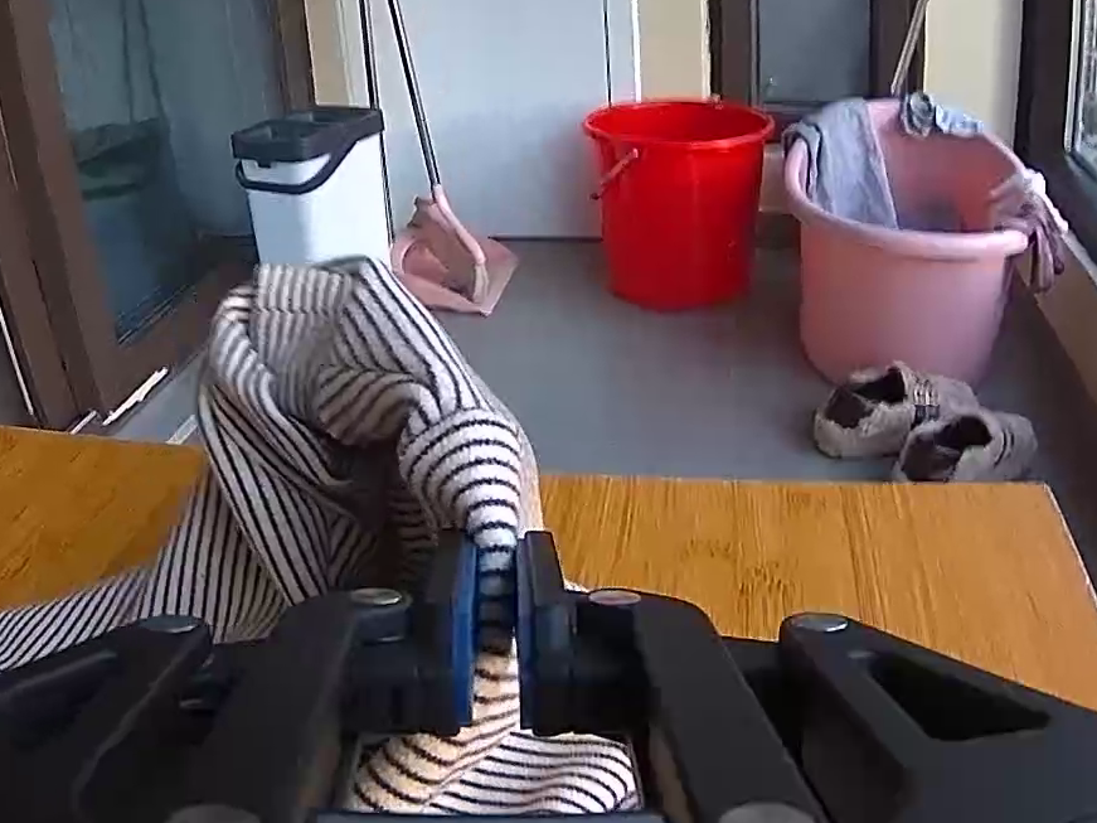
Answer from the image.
Q1. Find the real distance, not the image one, between the red bucket seen at (679, 168) and the pink tub seen at (882, 293).
A1. 0.4 m.

Q2. Hey, which is nearer the camera, the red bucket or the pink tub?
A2. The pink tub.

Q3. Is the breadth of the red bucket smaller than 0.17 m? Answer yes or no.
A3. No.

Q4. I'd like the distance from the camera to the white bin.
A4. 1.4 m.

